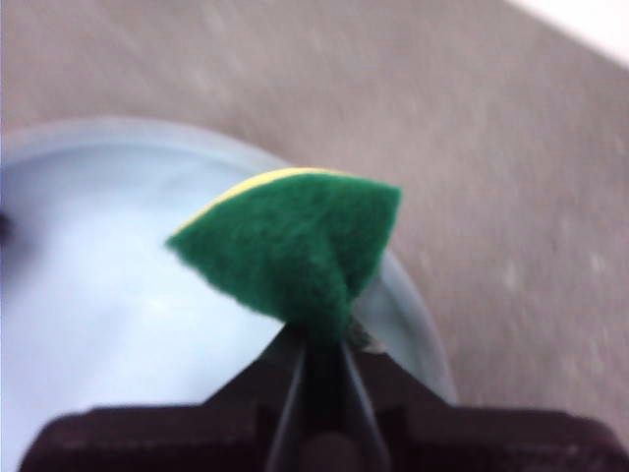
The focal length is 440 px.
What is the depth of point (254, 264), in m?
0.11
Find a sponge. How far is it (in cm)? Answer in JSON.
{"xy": [291, 241], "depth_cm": 10.4}
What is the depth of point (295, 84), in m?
0.43
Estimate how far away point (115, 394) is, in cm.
28.1
